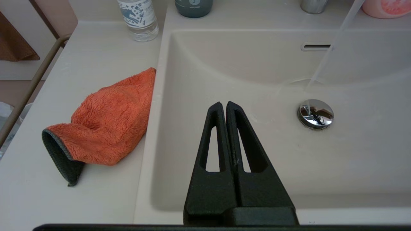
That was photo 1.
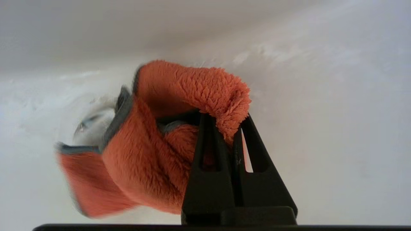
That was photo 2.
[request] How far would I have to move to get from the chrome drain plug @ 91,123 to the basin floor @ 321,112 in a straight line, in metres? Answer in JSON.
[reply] {"estimate_m": 0.223}
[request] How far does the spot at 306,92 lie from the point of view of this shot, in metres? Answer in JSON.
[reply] {"estimate_m": 0.204}
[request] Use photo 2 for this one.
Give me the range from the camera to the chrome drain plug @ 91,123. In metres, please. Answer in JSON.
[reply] {"estimate_m": 0.196}
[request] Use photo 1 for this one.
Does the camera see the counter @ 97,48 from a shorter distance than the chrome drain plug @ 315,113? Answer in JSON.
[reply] {"estimate": false}
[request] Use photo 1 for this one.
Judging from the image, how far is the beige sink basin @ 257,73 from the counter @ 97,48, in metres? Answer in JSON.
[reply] {"estimate_m": 0.400}
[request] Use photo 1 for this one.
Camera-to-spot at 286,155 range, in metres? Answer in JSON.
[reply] {"estimate_m": 0.366}
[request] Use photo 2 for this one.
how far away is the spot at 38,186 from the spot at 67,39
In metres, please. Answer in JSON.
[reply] {"estimate_m": 0.146}
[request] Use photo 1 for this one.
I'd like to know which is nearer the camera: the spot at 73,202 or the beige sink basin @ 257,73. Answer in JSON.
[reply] {"estimate": "spot at 73,202"}
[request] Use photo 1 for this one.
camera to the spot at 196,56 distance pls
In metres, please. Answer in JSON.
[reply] {"estimate_m": 0.473}
